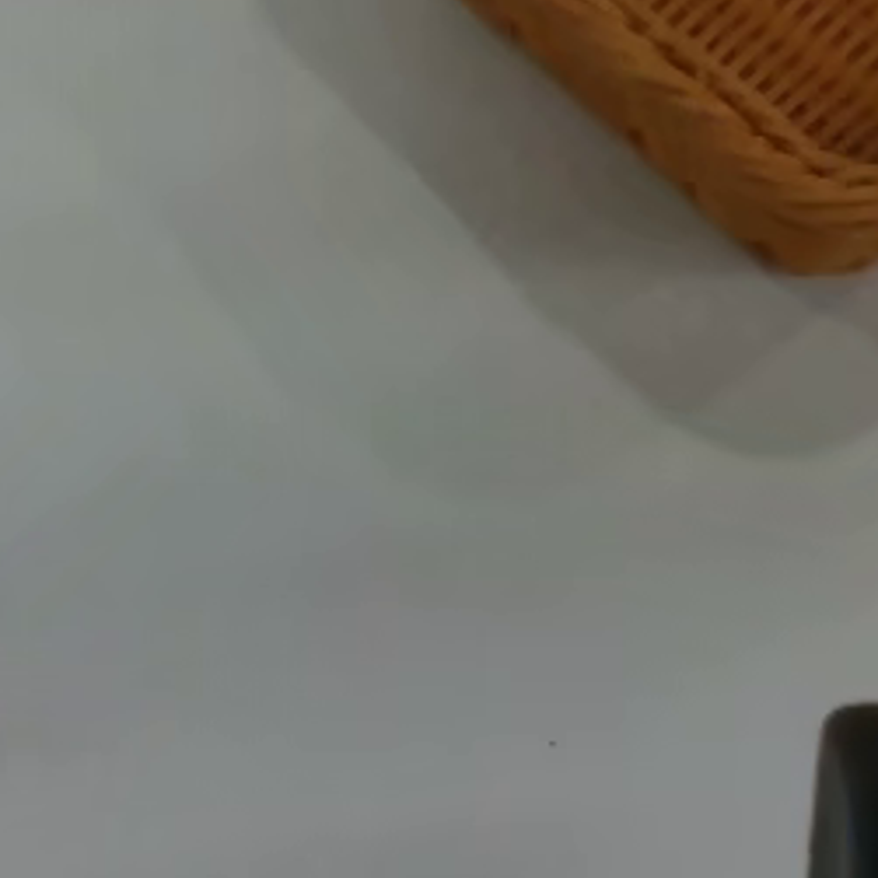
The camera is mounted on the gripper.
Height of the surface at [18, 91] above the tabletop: 0.000 metres.
